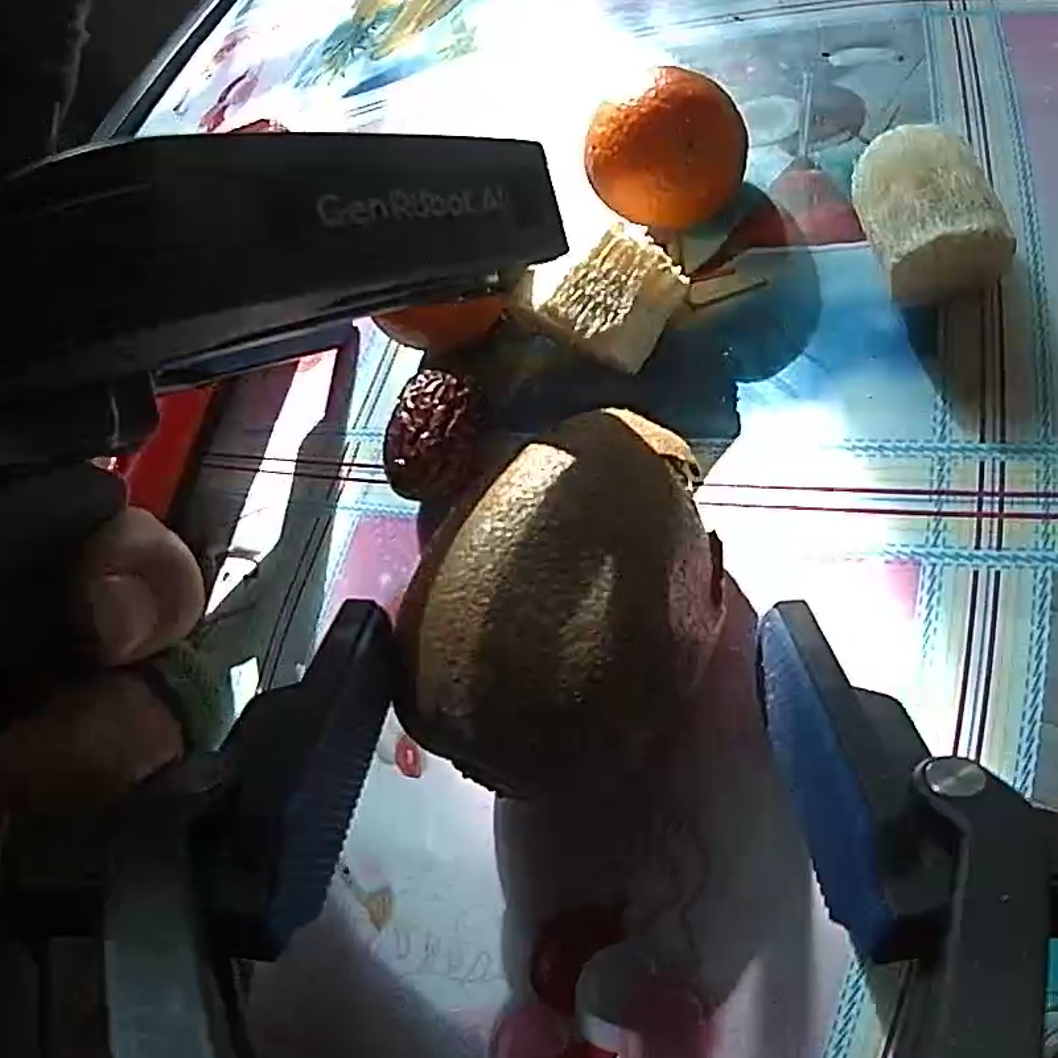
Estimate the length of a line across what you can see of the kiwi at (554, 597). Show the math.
Real size ≈ 4.5 cm
Edges: (431, 540), (703, 666)
Apparent size = √((703 − 431)² + (666 − 540)²) = 300 px
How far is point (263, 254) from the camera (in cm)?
8.2
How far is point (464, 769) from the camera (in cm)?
11.2
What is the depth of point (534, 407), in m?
0.176
